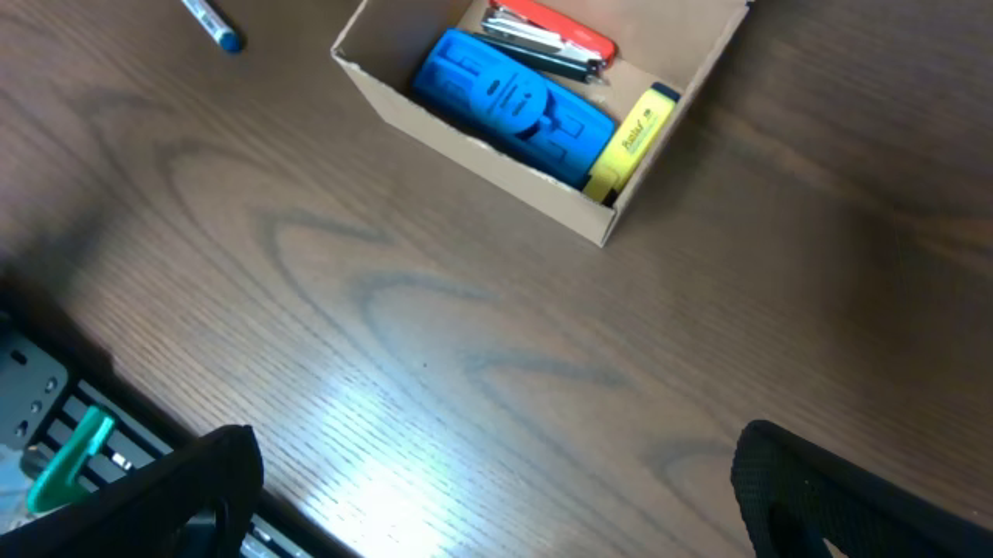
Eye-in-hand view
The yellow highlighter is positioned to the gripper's right.
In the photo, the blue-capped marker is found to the left of the gripper.
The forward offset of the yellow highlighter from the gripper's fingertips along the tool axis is 27.0 centimetres.
